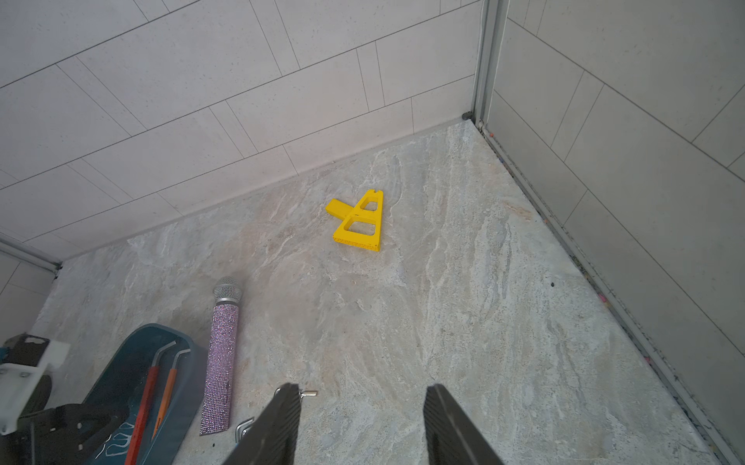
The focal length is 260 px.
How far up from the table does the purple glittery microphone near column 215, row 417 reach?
1.4in

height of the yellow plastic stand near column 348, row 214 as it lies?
0.7in

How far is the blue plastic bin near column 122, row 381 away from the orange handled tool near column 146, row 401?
2.2in

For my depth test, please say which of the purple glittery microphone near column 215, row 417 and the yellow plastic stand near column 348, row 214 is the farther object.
the yellow plastic stand

